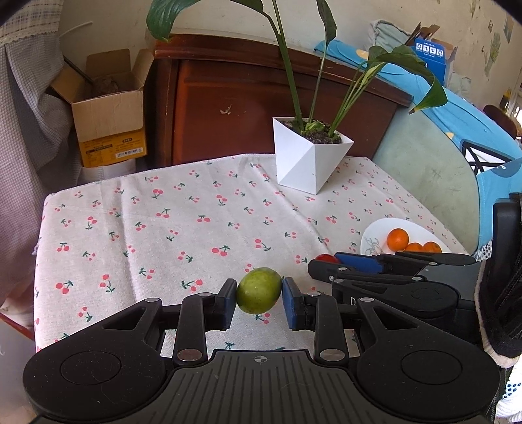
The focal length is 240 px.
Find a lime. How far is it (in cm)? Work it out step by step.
Pixel: (258, 289)
Endpoints: (247, 313), (270, 268)
Size in the image = sqrt((270 - 247)^2 + (313 - 268)^2) = 51 px
Physical size ≈ 3.2 cm
Distance = focal length * physical size / size in the image = 240 * 3.2 / 51 = 15.1 cm
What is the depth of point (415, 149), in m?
0.428
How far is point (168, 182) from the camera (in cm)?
28.1
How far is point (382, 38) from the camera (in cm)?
48.0
